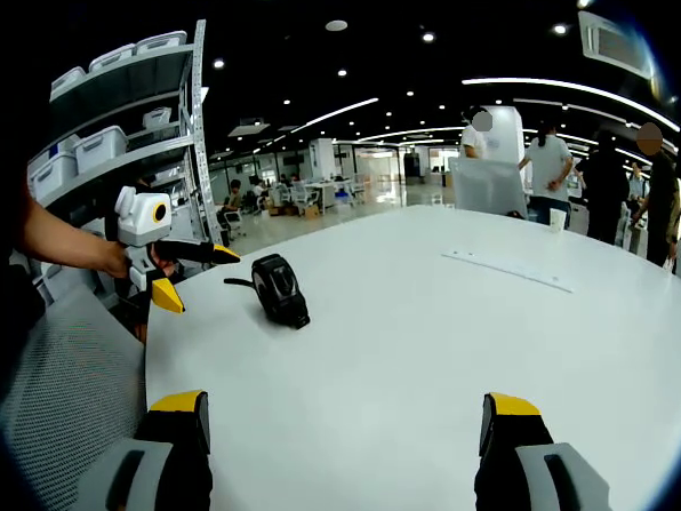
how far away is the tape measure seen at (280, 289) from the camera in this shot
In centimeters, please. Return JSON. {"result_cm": 30}
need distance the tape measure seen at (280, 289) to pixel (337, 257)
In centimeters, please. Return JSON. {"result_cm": 24}
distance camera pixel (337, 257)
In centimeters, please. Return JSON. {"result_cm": 53}
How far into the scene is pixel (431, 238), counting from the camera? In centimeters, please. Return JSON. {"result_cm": 60}
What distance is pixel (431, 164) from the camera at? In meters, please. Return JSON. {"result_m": 5.00}
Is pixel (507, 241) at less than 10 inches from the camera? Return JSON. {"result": false}
